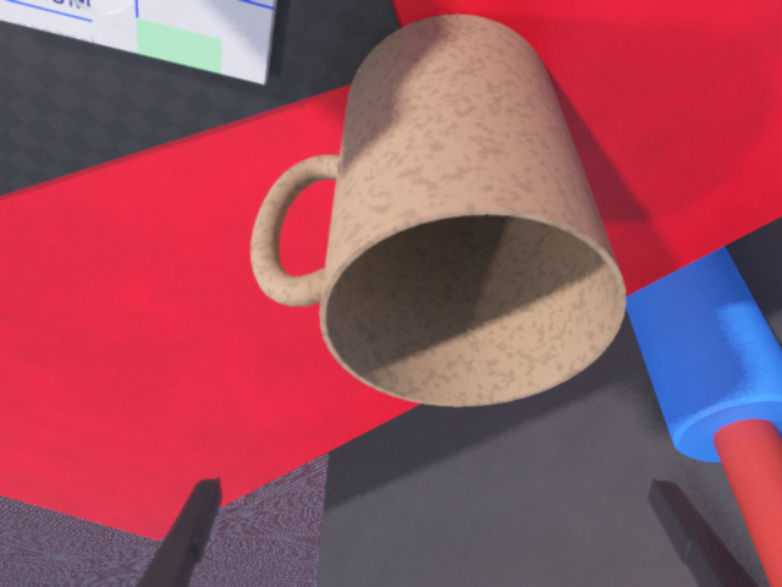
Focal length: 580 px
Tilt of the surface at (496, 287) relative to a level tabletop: 90°
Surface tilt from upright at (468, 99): 0°
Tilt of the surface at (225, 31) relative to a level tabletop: 0°
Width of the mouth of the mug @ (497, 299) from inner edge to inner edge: 8.5 cm
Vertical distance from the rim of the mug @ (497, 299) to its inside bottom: 10.7 cm
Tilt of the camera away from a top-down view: 47°
